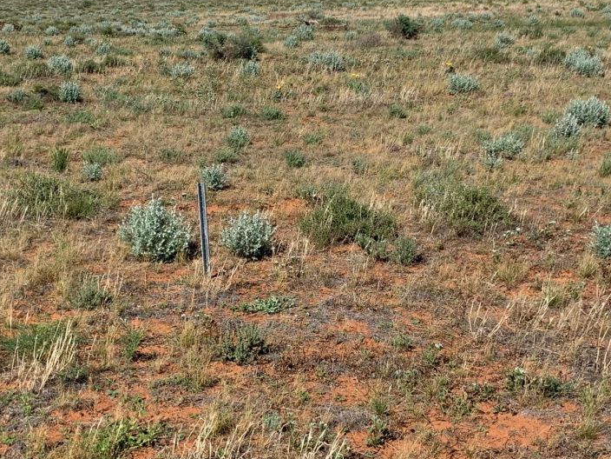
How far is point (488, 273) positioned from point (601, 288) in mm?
1084

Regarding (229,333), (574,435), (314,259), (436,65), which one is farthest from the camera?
(436,65)

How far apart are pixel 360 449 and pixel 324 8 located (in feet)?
133

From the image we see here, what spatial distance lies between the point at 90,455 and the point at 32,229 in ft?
14.3

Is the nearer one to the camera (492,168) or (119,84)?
(492,168)

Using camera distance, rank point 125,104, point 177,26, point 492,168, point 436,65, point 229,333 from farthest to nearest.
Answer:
point 177,26 > point 436,65 > point 125,104 > point 492,168 > point 229,333

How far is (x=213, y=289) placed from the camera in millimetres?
6924

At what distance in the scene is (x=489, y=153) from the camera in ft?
37.8

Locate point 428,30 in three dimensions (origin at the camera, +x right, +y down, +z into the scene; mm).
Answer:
(4681, -7607, 27700)

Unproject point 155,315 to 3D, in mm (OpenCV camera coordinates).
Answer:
(-1350, 769, 6403)

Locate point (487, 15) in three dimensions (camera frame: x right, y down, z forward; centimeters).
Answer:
(856, -1012, 3435)

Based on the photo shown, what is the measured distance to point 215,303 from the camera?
6714 millimetres

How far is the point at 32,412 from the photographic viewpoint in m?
4.88

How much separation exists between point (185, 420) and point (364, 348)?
1.76m

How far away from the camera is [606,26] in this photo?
2799cm

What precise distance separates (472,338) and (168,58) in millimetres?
15883

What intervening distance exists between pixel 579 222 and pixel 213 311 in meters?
5.13

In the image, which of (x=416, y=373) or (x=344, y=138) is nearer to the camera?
(x=416, y=373)

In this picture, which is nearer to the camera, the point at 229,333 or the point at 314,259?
the point at 229,333

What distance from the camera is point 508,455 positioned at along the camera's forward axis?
15.7ft

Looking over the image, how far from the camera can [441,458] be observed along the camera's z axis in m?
4.72

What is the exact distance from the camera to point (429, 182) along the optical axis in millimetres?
10128

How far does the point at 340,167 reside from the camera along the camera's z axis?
1108cm
